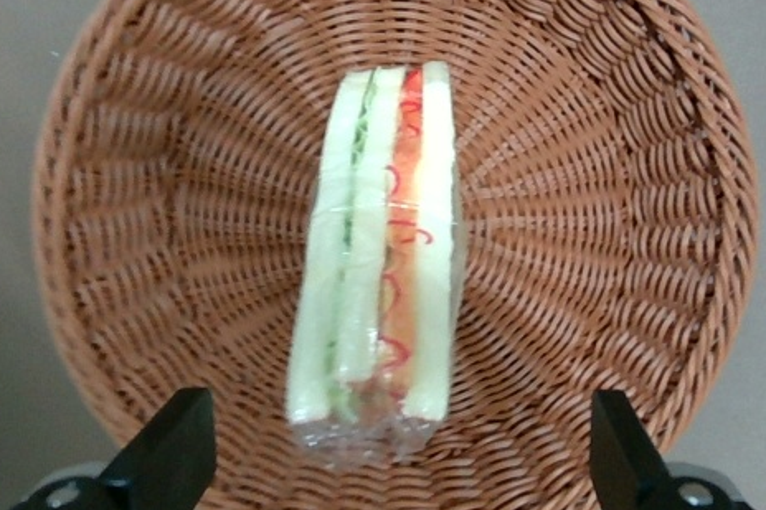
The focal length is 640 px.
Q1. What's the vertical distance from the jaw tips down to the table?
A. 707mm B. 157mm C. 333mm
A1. B

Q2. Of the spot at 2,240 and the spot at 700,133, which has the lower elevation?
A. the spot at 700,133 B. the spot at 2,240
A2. B

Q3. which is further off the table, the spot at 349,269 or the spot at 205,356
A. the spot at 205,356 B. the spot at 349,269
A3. B

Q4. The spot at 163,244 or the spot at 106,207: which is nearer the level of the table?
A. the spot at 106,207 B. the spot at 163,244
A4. B

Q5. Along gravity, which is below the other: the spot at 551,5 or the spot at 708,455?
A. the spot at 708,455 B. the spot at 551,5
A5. A

